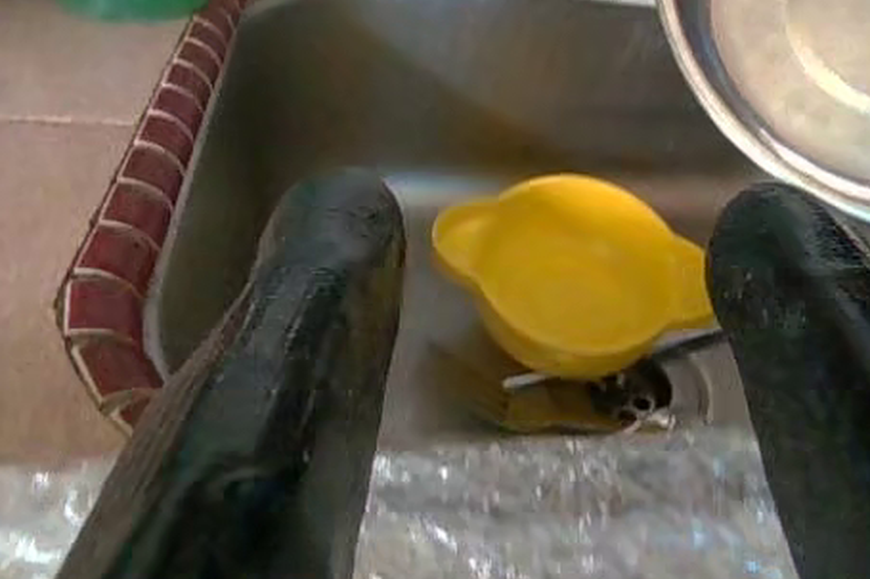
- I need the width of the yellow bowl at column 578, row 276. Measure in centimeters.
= 11
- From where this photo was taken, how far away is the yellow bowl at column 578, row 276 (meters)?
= 0.40
